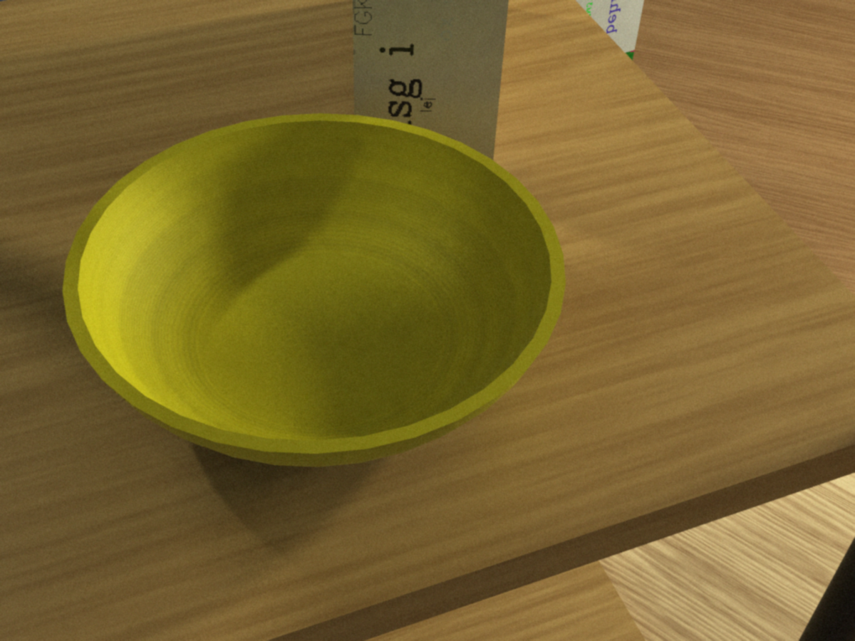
In camera coordinates, the bowl at (314, 288) has a depth of 26.4 centimeters.
In camera coordinates, the spot at pixel (779, 255) has a depth of 28.4 centimeters.
In camera coordinates, the spot at pixel (339, 158) has a depth of 27.5 centimeters.
In camera coordinates, the spot at pixel (533, 586) has a depth of 46.1 centimeters.
In camera coordinates, the spot at pixel (826, 596) has a depth of 30.8 centimeters.
In camera coordinates, the spot at pixel (247, 506) has a depth of 22.5 centimeters.
Relative to the camera, the spot at pixel (147, 532) sits at a depth of 21.9 centimeters.
